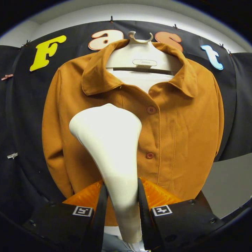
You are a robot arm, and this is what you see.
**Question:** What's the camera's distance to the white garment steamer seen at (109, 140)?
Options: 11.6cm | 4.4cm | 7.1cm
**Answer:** 11.6cm

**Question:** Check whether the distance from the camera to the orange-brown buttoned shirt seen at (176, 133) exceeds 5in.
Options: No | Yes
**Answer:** Yes

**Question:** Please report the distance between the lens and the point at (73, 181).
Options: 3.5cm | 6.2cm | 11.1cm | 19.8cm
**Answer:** 19.8cm

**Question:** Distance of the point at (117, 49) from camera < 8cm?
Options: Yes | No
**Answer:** No

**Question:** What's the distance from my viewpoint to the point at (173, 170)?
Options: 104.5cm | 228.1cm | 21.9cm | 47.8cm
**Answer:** 21.9cm

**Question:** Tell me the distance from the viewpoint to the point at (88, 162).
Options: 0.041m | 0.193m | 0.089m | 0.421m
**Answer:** 0.193m

